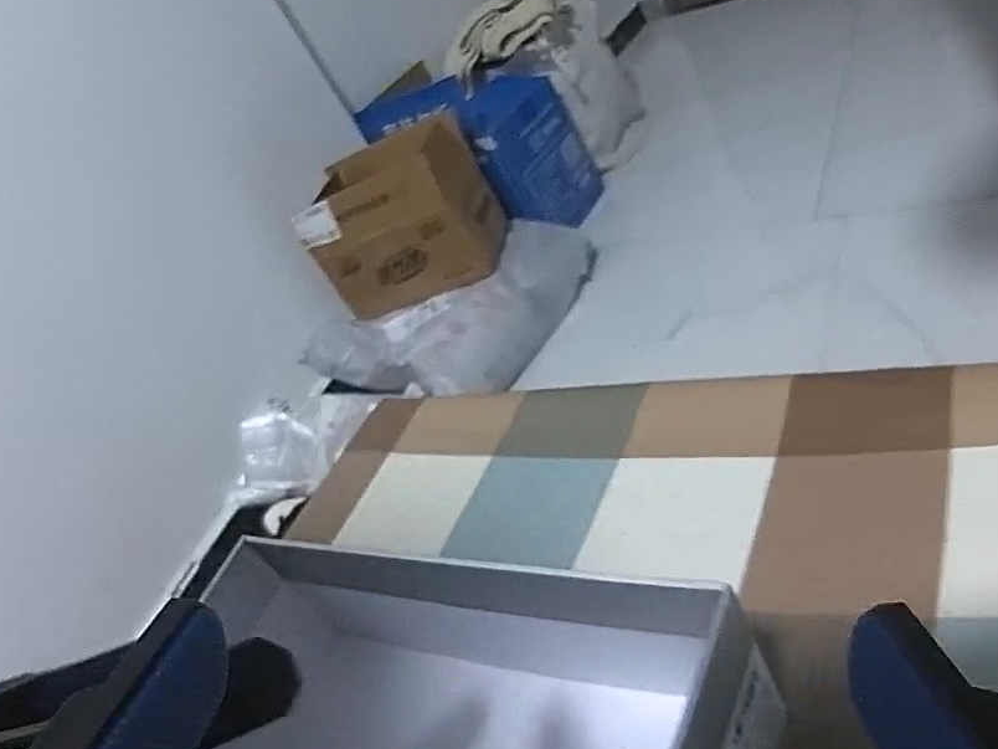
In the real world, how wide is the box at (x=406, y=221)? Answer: 289 millimetres
